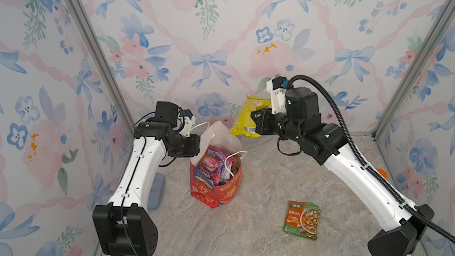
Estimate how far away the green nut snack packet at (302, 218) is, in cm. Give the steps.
Edges: (285, 215), (319, 222)
Physical size ≈ 12.4 cm
Apparent size = √((319 − 285)² + (222 − 215)²) = 35 px
Focal length ≈ 250 px
Depth = focal length × physical size / apparent size = 250 × 12.4 / 35 = 88.6 cm
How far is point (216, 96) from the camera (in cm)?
111.2
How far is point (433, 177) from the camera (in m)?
0.91
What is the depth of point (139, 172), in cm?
52.3
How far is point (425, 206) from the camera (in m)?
0.48
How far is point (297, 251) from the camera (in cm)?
87.8
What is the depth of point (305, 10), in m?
0.86
